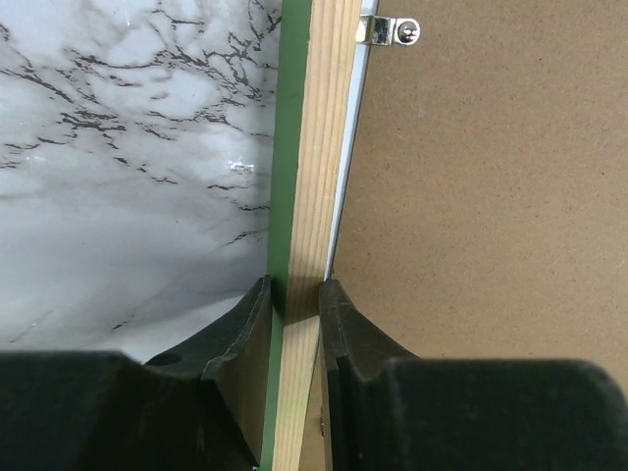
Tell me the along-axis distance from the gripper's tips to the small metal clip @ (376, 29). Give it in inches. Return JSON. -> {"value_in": 2.0}
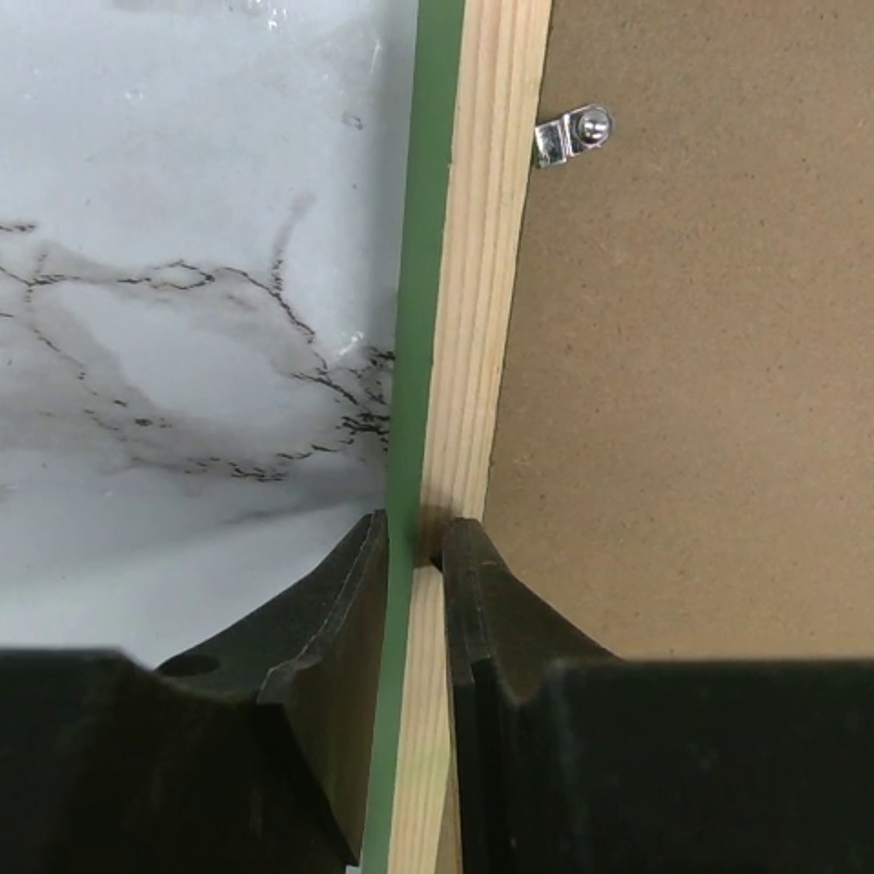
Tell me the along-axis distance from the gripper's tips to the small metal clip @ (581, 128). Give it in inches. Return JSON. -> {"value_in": 2.4}
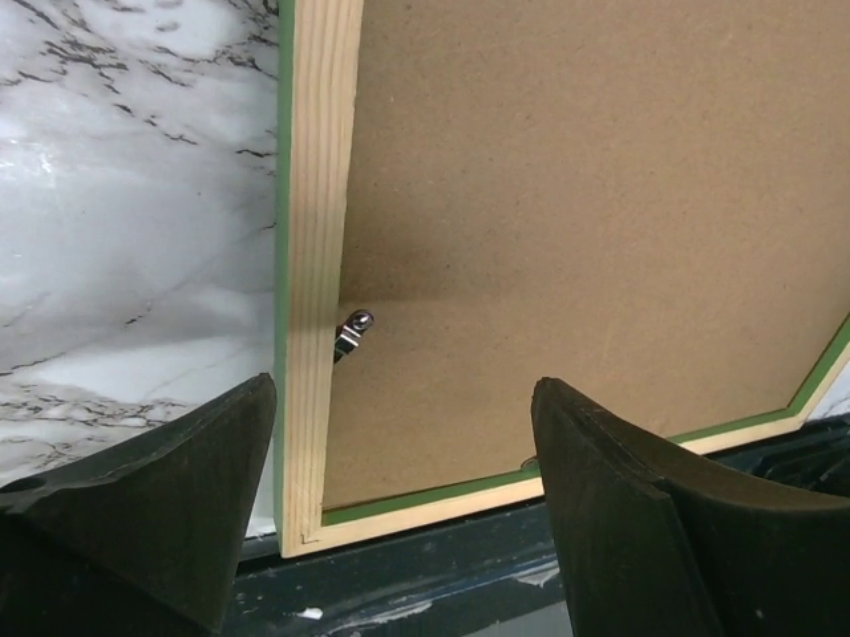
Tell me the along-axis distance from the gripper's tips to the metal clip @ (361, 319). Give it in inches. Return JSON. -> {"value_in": 1.3}
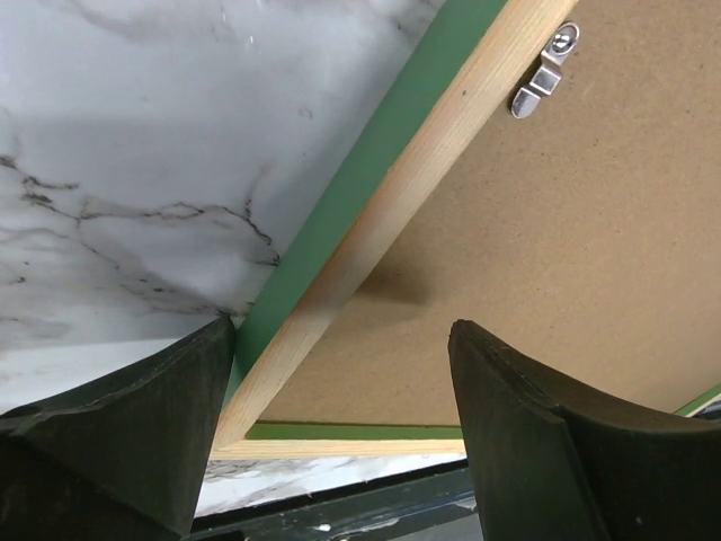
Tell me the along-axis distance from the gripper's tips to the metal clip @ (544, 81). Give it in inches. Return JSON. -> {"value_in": 1.1}
